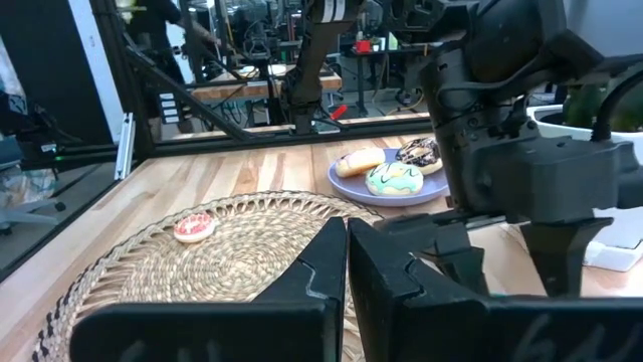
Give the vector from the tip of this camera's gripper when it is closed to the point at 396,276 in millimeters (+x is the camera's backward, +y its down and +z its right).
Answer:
(41, 1, 5)

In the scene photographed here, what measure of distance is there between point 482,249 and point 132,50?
73.2cm

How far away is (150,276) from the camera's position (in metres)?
0.353

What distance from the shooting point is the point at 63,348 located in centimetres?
27.6

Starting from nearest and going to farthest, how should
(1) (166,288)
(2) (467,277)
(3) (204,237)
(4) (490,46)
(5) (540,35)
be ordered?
(5) (540,35)
(4) (490,46)
(2) (467,277)
(1) (166,288)
(3) (204,237)

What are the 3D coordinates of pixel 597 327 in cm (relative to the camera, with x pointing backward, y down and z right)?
(-3.5, 1.6, 3.0)

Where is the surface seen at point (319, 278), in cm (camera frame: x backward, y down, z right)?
(-6.6, 1.9, 0.0)

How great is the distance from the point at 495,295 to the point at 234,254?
27.3 centimetres

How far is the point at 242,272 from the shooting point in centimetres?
34.8

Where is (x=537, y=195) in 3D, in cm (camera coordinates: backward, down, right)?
(-17.0, 0.7, 11.3)

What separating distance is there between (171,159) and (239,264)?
46.6 cm

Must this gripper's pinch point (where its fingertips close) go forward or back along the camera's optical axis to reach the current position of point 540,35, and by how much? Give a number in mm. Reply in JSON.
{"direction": "forward", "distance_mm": 50}

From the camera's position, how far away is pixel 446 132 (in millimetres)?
232

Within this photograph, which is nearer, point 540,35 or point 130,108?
point 540,35

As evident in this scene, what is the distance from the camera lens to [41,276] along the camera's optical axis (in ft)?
1.234

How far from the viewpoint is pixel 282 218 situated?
44.4cm

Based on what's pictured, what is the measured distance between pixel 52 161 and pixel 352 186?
0.710m

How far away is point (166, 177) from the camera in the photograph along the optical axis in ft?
2.058

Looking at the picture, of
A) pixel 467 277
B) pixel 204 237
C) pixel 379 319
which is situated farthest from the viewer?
pixel 204 237

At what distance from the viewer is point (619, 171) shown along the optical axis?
0.556 feet

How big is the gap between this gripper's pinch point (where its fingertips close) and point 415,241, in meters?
0.111

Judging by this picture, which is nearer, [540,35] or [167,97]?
[540,35]

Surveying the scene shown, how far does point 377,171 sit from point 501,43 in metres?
0.312

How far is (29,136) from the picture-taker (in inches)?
33.27

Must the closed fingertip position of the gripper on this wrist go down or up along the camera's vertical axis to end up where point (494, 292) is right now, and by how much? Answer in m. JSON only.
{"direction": "down", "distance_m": 0.085}

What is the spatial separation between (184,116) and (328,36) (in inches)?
19.16

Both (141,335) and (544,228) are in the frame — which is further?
(544,228)
